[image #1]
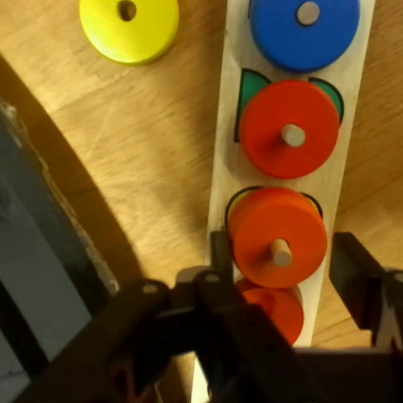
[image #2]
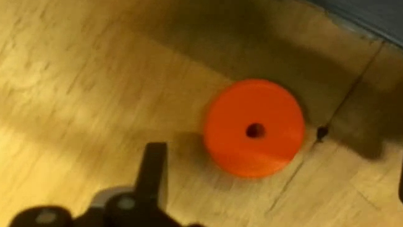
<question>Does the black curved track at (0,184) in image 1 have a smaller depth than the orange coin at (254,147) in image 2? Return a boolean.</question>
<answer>true</answer>
